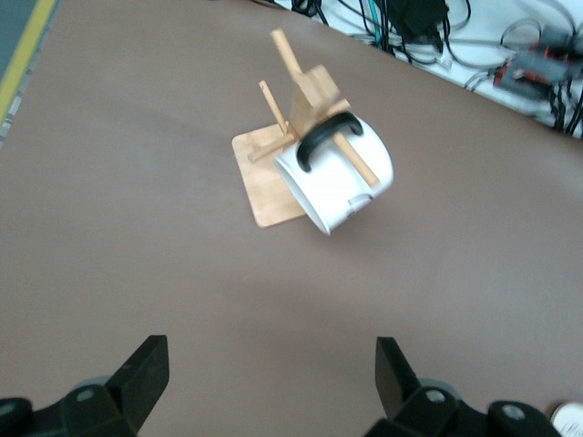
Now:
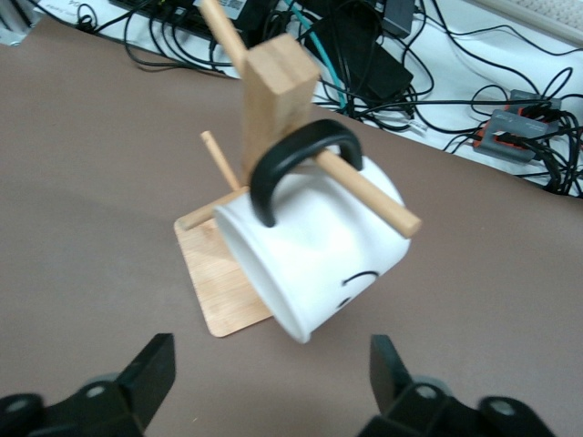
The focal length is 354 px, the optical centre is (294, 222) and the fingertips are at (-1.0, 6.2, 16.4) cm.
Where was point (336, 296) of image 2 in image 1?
[345, 210]
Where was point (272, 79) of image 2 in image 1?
[310, 96]
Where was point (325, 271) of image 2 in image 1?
[338, 196]
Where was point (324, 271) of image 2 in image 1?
[338, 196]
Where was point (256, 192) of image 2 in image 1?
[300, 154]
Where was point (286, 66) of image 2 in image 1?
[319, 88]
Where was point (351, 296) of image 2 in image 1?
[356, 209]
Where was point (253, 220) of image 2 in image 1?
[297, 168]
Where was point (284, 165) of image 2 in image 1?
[316, 140]
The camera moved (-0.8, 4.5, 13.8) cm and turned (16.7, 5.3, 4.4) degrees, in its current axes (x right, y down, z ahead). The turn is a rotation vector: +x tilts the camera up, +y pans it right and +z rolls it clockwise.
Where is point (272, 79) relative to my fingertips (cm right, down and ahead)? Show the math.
Same point in image 1: (310, 96)
Lens distortion: small
Corrected for the turn = (310, 96) rotated by (-16.7, -5.3, -4.4) degrees = (272, 204)
Parallax in y = 204 - 79 = 125 px
Pixels from centre = 204 - 222 = -18 px
Depth = (focal length * move down - pixels from centre * move ahead) / parallax = (354 * 4.5 - (-18) * 13.8) / 125 = (1593 - (-248.4)) / 125 = 1841.4 / 125 = 14.7 cm
Right of the camera = (x - centre x) * depth / focal length = (272 - 294) * 14.7 / 354 = -0.9 cm
Down from the camera = (y - centre y) * depth / focal length = (79 - 222) * 14.7 / 354 = -5.9 cm
Offset = (right, down, depth) - fingertips = (-0.9, -5.9, 14.7) - (-1.0, 6.2, 16.4) = (0.1, -12.1, -1.7) cm
Between the fingers? no
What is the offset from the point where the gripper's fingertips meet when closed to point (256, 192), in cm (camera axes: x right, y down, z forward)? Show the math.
Same point in image 1: (300, 154)
Lens distortion: small
Corrected for the turn = (300, 154) rotated by (-16.7, -5.3, -4.4) degrees = (266, 259)
Parallax in y = 259 - 192 = 67 px
Pixels from centre = 259 - 222 = 37 px
Depth = (focal length * move down - pixels from centre * move ahead) / parallax = (354 * 4.5 - 37 * 13.8) / 67 = (1593 - 510.6) / 67 = 1082.4 / 67 = 16.2 cm
Right of the camera = (x - centre x) * depth / focal length = (256 - 294) * 16.2 / 354 = -1.7 cm
Down from the camera = (y - centre y) * depth / focal length = (192 - 222) * 16.2 / 354 = -1.4 cm
Offset = (right, down, depth) - fingertips = (-1.7, -1.4, 16.2) - (-1.0, 6.2, 16.4) = (-0.7, -7.6, -0.2) cm
Between the fingers? no
